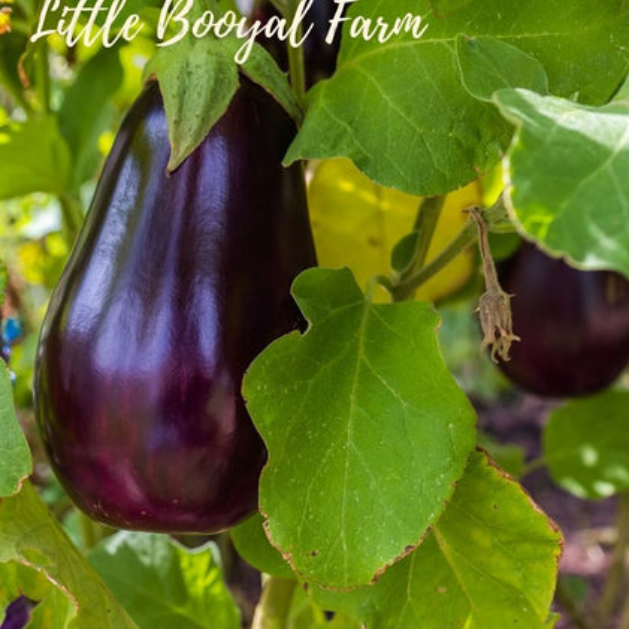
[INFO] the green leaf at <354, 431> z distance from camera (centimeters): 57
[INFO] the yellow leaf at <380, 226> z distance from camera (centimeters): 79
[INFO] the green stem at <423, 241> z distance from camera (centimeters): 66
